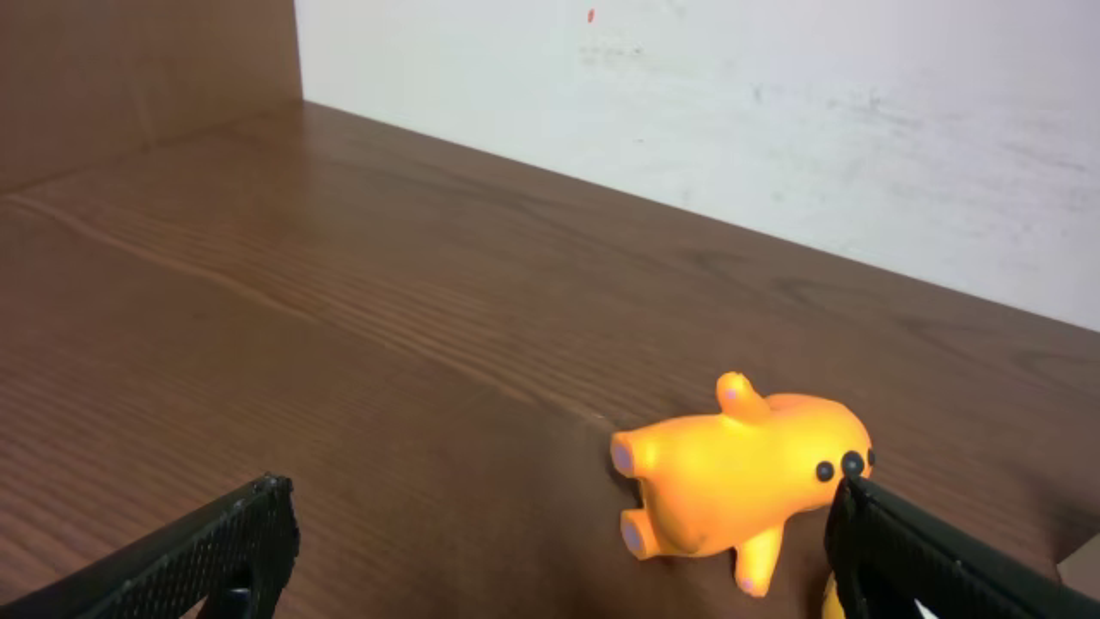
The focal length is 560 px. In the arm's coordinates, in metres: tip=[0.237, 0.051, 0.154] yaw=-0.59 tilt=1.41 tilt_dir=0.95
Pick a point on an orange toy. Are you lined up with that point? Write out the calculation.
Orange toy: at (739, 466)
Where the gripper would land, going straight down: below the image
Error right in the image: about 0.100 m
Error up in the image: about 0.102 m
Image right, in the arm's axes = (cos(yaw), sin(yaw)) = (cos(-0.59), sin(-0.59)) = (0.831, -0.556)
Image up, in the arm's axes = (-sin(yaw), cos(yaw)) = (0.556, 0.831)
Move = error right * image right + error up * image up = 0.100 * (0.831, -0.556) + 0.102 * (0.556, 0.831) = (0.140, 0.029) m
New position = tip + move = (0.237, 0.051) + (0.140, 0.029) = (0.377, 0.080) m
Distance to move = sqrt(0.140^2 + 0.029^2) = 0.143 m
Lined up (within 0.02 m)? 0.143 >= 0.02, so no
